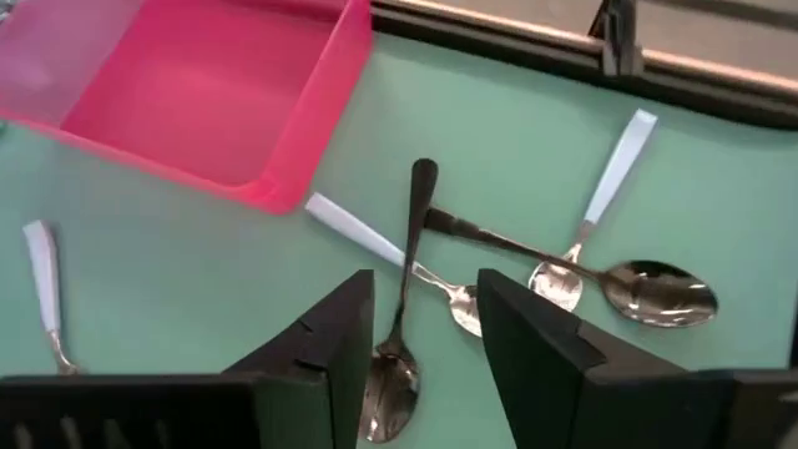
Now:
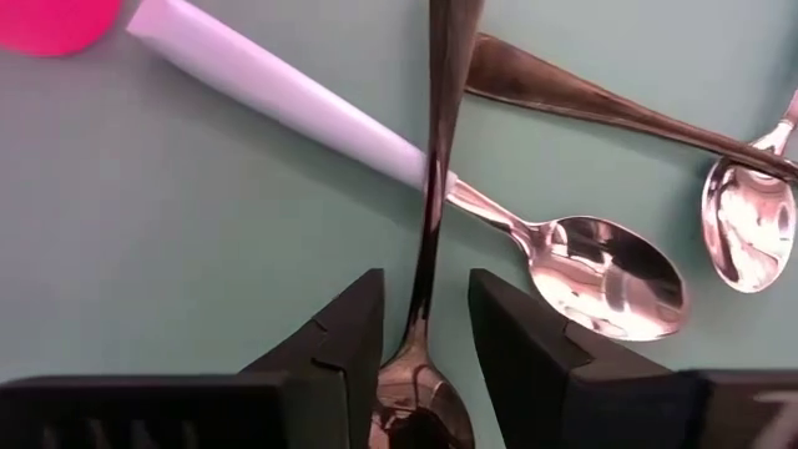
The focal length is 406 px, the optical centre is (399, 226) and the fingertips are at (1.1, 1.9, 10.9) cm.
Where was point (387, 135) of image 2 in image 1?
[390, 245]
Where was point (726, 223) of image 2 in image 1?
[539, 289]
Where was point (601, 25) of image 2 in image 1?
[488, 202]
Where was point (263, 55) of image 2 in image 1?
[347, 214]
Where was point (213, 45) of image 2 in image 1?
[332, 212]
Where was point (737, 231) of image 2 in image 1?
[544, 292]
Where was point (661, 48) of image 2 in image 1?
[515, 211]
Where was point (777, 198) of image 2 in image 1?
[566, 279]
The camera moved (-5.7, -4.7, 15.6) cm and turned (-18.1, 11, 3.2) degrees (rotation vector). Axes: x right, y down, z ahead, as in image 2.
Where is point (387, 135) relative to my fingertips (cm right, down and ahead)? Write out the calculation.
In image 1: (390, 245)
Lens distortion: small
With the camera's turn undone = (390, 245) rotated by (18.1, -11, -3.2) degrees = (306, 115)
Parallax in x = 306 − 387 = -81 px
Pixels from centre = 306 − 399 = -93 px
Depth = (focal length × move right − pixels from centre × move ahead) / parallax = (406 × (-5.7) − (-93) × 15.6) / (-81) = (-2314.2 − (-1450.8)) / (-81) = -863.4 / (-81) = 10.7 cm
Right of the camera = (x − centre x) × depth / focal length = (387 − 399) × 10.7 / 406 = -0.3 cm
Down from the camera = (y − centre y) × depth / focal length = (135 − 226) × 10.7 / 406 = -2.4 cm
From the fingertips = (right, down, depth) − fingertips = (-0.3, -2.4, 10.7) − (1.1, 1.9, 10.9) = (-1.4, -4.3, -0.2) cm
Would the fingertips close on that exact spot? no
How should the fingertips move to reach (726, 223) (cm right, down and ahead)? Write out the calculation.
In image 1: (539, 289)
Lens distortion: small
With the camera's turn undone = (539, 289) rotated by (18.1, -11, -3.2) degrees = (456, 154)
Parallax in x = 456 − 726 = -270 px
Pixels from centre = 456 − 399 = 57 px
Depth = (focal length × move right − pixels from centre × move ahead) / parallax = (406 × (-5.7) − 57 × 15.6) / (-270) = (-2314.2 − 889.2) / (-270) = -3203.4 / (-270) = 11.9 cm
Right of the camera = (x − centre x) × depth / focal length = (726 − 399) × 11.9 / 406 = 9.6 cm
Down from the camera = (y − centre y) × depth / focal length = (223 − 226) × 11.9 / 406 = -0.1 cm
From the fingertips = (right, down, depth) − fingertips = (9.6, -0.1, 11.9) − (1.1, 1.9, 10.9) = (8.5, -2.0, 1.0) cm
Would the fingertips close on that exact spot? no
